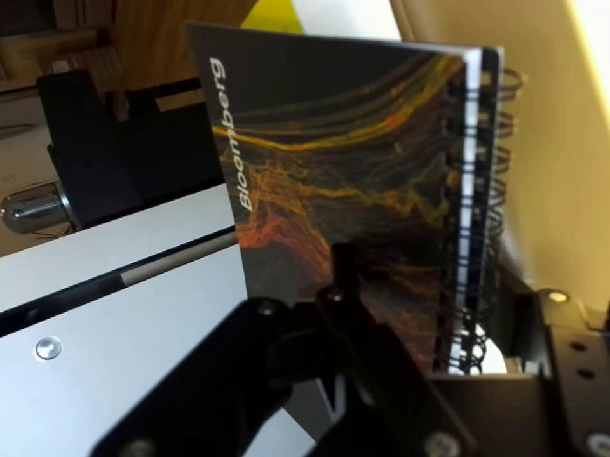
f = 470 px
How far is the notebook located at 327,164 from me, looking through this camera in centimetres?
15.0 cm
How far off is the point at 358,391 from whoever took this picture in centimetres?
8.9 cm
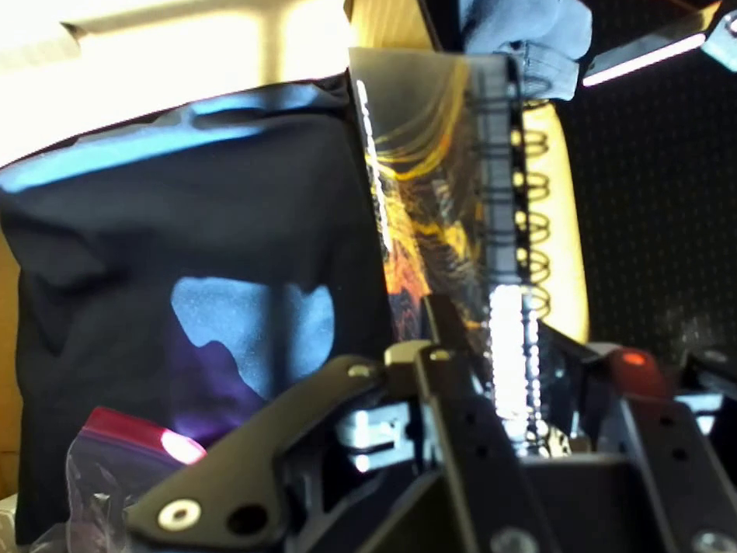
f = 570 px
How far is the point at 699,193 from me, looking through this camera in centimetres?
84.6 cm
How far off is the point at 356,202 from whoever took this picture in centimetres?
36.0 cm
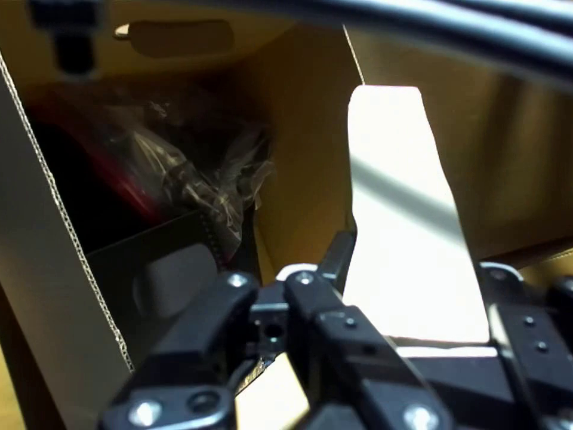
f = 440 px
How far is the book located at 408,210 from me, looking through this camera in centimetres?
16.1 cm
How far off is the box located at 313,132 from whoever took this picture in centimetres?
51.0 cm
